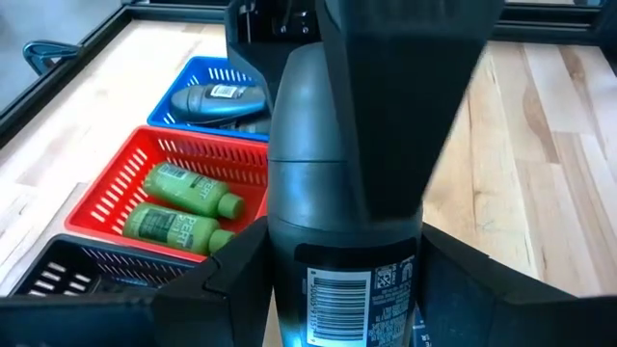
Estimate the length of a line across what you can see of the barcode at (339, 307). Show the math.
Actual span ≈ 1.6 cm
Endpoints: (307, 306), (368, 309)
Span in pixels = √((368 − 307)² + (309 − 306)²) = 61 px
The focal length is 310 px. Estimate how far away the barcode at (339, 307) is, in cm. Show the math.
Depth = focal length × actual span ÷ span in pixels = 310 × 1.6 ÷ 61 = 8.1 cm
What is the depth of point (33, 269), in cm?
22.6
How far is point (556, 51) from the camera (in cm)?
43.7
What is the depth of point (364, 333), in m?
0.081
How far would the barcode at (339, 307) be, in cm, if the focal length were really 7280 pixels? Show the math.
Depth = focal length × actual span ÷ span in pixels = 7280 × 1.6 ÷ 61 = 191.0 cm
